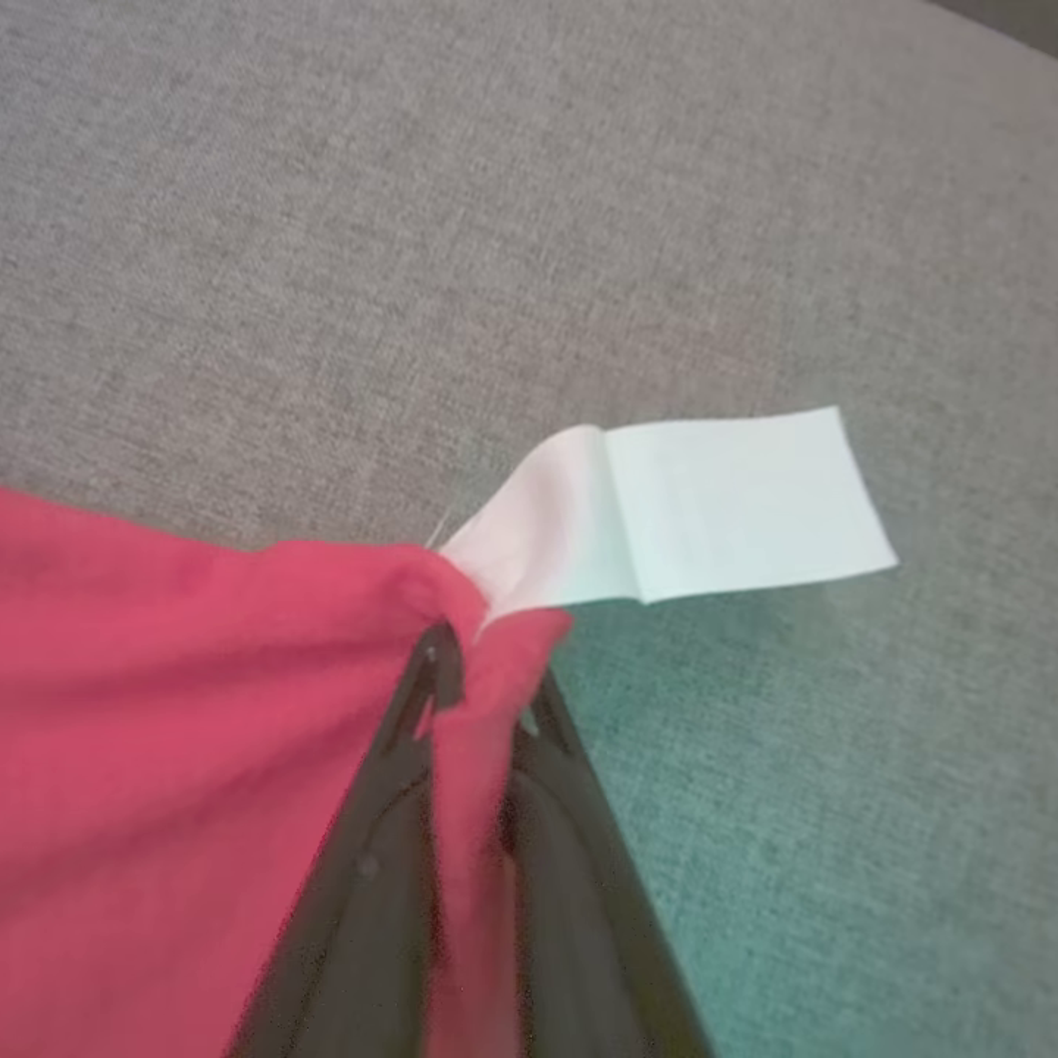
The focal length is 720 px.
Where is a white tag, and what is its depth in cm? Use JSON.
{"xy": [651, 512], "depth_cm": 9.9}
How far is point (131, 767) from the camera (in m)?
0.104
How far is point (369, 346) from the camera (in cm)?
12.4
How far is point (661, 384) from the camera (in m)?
0.126
